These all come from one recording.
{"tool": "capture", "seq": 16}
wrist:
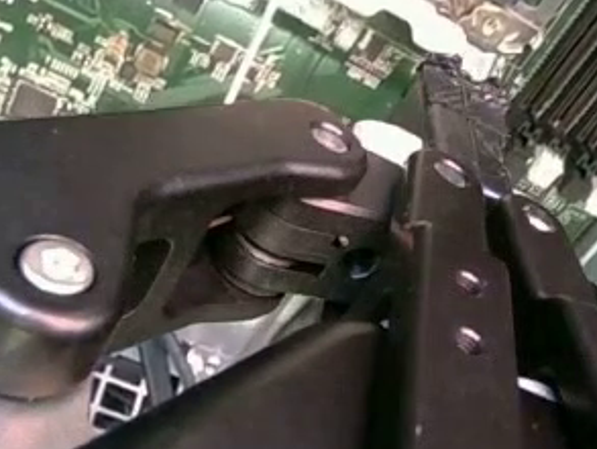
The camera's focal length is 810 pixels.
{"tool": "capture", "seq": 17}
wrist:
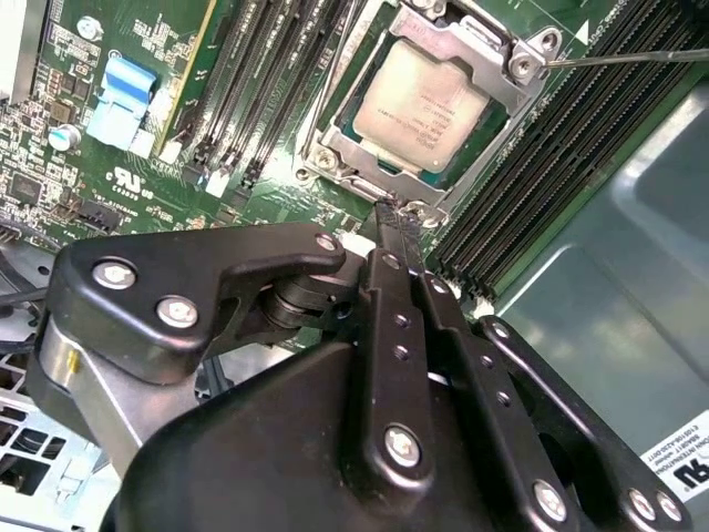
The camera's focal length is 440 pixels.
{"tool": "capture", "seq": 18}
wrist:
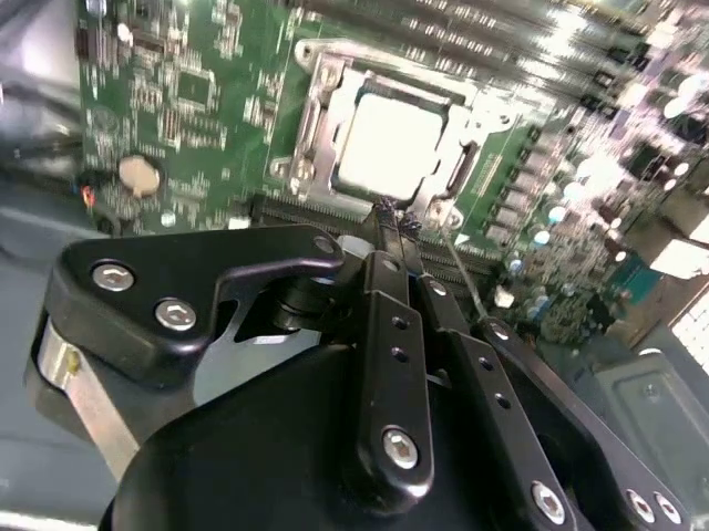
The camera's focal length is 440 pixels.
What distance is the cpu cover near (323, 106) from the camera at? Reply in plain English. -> It's about 19.6 centimeters away.
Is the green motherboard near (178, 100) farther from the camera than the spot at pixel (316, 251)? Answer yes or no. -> Yes.
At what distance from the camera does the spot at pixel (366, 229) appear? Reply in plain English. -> Estimated at 15.7 centimeters.
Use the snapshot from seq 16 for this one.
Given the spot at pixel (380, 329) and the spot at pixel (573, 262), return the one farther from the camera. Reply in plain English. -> Probably the spot at pixel (573, 262).
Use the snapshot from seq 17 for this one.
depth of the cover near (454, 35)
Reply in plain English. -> That's 15.5 centimeters.
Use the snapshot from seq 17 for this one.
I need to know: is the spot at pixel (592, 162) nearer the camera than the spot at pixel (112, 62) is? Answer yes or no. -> No.
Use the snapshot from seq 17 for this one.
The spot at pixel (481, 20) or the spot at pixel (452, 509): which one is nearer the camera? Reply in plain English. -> The spot at pixel (452, 509) is nearer.
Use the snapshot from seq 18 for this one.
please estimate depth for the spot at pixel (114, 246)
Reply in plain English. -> Approximately 7.6 centimeters.
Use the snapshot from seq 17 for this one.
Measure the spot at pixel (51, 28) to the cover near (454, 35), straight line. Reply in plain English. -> About 14.6 centimeters.
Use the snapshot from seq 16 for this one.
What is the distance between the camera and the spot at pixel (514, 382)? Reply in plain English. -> Around 8.0 centimeters.
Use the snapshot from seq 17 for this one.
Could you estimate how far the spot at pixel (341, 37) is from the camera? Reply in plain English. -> Around 15.8 centimeters.
